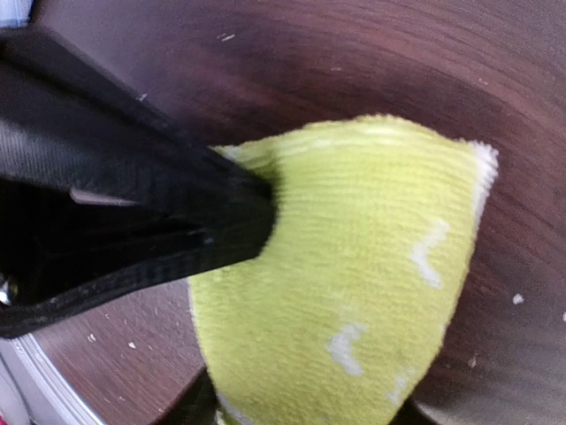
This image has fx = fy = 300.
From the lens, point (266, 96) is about 0.093 metres away.
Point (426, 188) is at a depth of 0.055 metres.
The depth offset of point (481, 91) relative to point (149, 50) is -0.042 metres.
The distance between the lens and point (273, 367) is 0.061 metres.
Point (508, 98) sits 0.064 metres from the camera.
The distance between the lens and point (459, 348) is 0.079 metres.
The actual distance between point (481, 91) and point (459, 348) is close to 0.079 metres.
